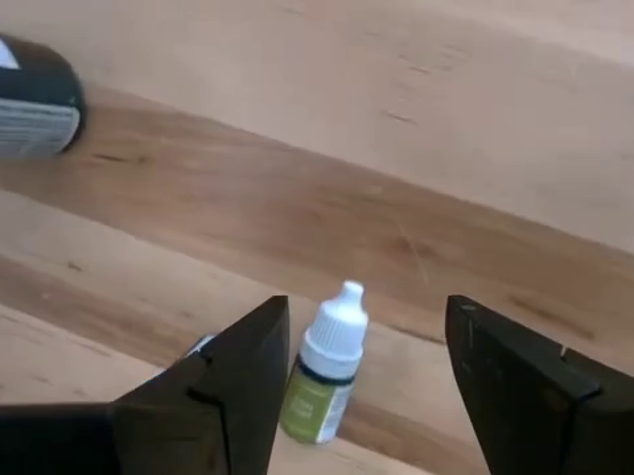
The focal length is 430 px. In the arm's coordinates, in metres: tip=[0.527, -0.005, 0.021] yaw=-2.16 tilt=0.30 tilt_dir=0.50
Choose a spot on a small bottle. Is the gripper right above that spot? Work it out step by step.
Small bottle: pixel (320, 384)
Going straight down, the gripper lands at: (385, 286)
Offset right in the image ≈ -0.015 m
Offset up in the image ≈ -0.024 m
Image right, in the arm's axes = (cos(yaw), sin(yaw)) = (cos(-2.16), sin(-2.16)) = (-0.556, -0.831)
Image up, in the arm's axes = (-sin(yaw), cos(yaw)) = (0.831, -0.556)
Move = offset right · image right + offset up · image up = -0.015 · (-0.556, -0.831) + (-0.024) · (0.831, -0.556) = (-0.012, 0.026) m
Target = tip + move = (0.527, -0.005) + (-0.012, 0.026) = (0.515, 0.021) m
Length of the move = √((-0.012)² + 0.026²) = 0.029 m
Lined up (within 0.02 m)? 0.029 ≥ 0.02, so no
